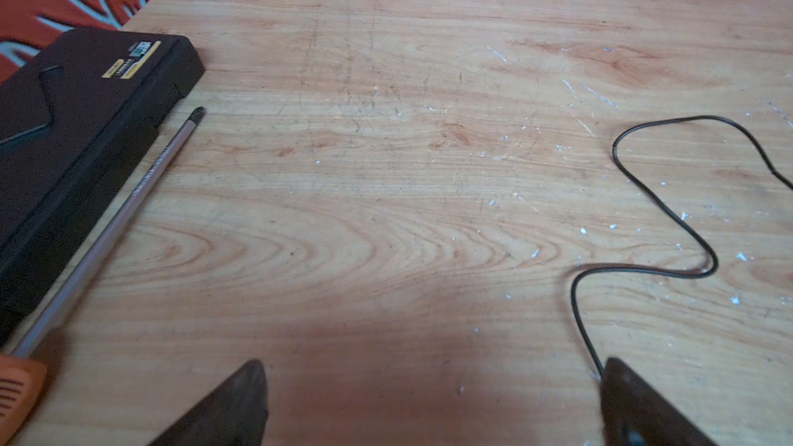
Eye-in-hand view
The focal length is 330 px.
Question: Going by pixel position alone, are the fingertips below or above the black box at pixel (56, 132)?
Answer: below

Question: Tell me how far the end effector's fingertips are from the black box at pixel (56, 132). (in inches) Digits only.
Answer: 10

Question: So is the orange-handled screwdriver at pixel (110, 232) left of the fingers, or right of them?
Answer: left

